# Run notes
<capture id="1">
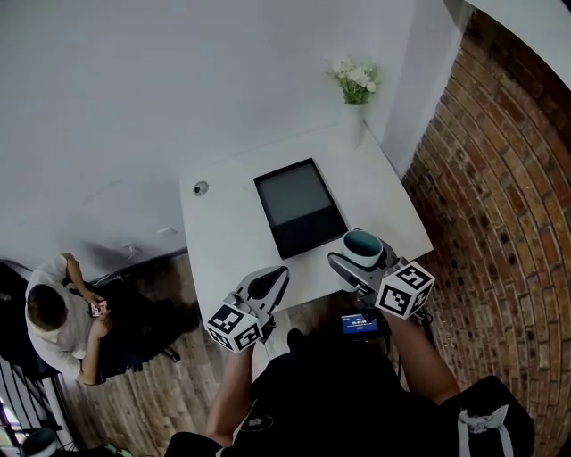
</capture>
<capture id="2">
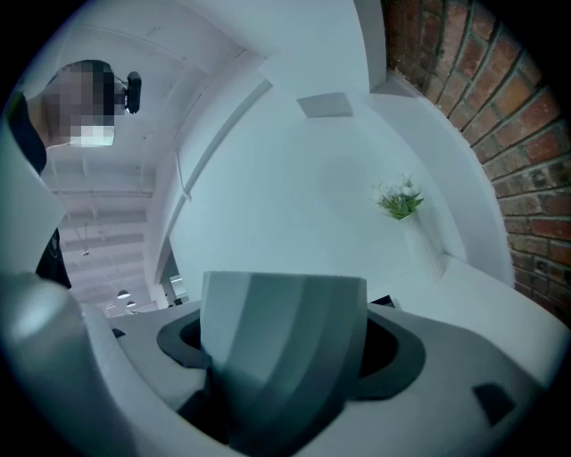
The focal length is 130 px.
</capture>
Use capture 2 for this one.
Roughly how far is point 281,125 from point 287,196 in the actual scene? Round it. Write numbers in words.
Forty-one centimetres
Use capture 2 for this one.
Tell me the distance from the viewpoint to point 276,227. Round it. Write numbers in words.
Seventy-one centimetres
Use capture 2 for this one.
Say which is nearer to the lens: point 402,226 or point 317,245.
Point 402,226
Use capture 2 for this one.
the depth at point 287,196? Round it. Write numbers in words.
Sixty-six centimetres
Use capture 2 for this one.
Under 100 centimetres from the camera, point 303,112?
Yes
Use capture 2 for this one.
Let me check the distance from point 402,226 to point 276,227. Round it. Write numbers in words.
Fifty-five centimetres
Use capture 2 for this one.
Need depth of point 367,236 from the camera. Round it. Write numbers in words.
Fifty centimetres
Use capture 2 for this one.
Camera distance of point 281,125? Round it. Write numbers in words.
Sixty-five centimetres
